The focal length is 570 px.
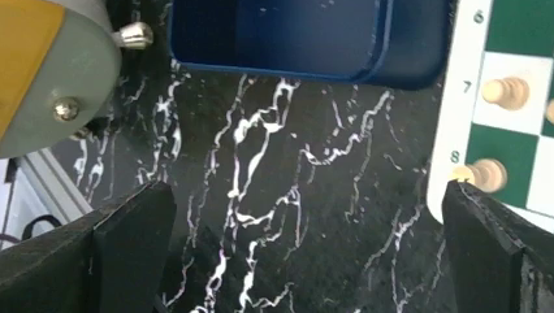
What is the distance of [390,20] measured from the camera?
26.0cm

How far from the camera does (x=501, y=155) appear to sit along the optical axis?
10.73 inches

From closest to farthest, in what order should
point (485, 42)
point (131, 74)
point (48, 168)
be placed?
point (485, 42), point (131, 74), point (48, 168)

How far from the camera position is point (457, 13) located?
28.9 cm

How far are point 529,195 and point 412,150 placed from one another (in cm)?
7.2

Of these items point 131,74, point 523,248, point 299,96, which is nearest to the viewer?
point 523,248

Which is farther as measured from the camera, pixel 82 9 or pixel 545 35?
pixel 82 9

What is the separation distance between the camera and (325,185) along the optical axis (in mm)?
366

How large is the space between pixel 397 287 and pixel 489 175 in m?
0.09

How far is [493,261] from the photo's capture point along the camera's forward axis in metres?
0.10

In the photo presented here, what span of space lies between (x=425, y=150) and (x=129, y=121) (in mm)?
334

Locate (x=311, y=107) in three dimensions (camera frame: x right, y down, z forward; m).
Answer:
(0.024, -0.033, 0.373)

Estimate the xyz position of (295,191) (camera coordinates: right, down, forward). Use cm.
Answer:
(1.4, 2.4, 38.7)

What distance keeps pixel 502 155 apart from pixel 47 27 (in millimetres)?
339

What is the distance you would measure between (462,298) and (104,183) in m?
0.52

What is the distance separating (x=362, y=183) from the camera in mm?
342

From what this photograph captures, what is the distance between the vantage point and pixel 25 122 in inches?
20.65

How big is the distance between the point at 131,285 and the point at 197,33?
29.7cm

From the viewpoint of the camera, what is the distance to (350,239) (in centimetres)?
35.0

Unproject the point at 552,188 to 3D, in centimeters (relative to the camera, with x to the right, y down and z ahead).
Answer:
(13.0, 1.6, 25.5)

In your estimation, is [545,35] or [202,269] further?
[202,269]

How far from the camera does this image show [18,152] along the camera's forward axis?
0.56 metres
